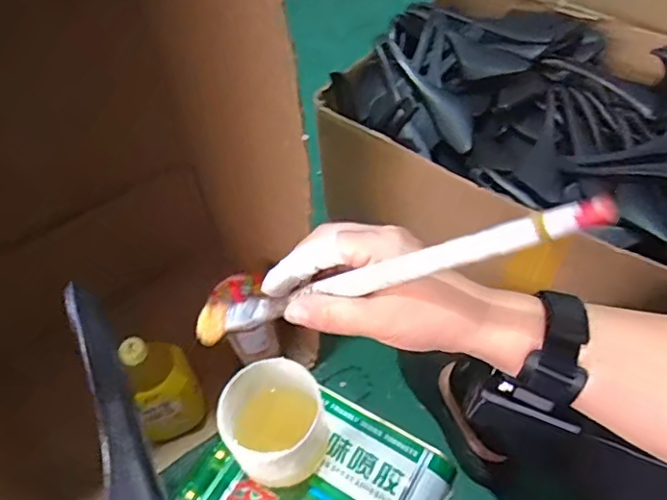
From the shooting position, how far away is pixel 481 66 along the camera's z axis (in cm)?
85.9

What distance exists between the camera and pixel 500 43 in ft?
2.834

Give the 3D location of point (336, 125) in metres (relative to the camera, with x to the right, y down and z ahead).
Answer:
(0.004, -0.176, 0.797)

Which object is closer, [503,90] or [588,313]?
[588,313]

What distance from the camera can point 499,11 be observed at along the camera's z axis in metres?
0.981

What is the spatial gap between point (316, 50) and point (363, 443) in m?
1.335

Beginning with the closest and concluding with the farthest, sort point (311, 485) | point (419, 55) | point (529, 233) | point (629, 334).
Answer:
point (529, 233) → point (629, 334) → point (311, 485) → point (419, 55)

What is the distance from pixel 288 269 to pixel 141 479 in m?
0.142

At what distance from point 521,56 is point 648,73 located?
20.8 cm

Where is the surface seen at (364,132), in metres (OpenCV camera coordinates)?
(0.042, -0.161, 0.772)

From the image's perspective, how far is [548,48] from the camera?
2.749ft

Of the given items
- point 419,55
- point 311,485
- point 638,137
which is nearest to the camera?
point 311,485

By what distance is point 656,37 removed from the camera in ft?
2.881

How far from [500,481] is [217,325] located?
1.709ft

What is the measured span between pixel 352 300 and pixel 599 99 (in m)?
0.681

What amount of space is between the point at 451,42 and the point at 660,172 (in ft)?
1.190

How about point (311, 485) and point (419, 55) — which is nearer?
point (311, 485)

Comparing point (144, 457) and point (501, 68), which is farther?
point (501, 68)

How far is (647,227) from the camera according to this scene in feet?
2.333

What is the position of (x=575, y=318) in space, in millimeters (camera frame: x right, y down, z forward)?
(141, 40, 330)

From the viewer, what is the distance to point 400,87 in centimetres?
86.4

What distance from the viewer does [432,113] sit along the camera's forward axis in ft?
2.802

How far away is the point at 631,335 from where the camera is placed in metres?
0.324
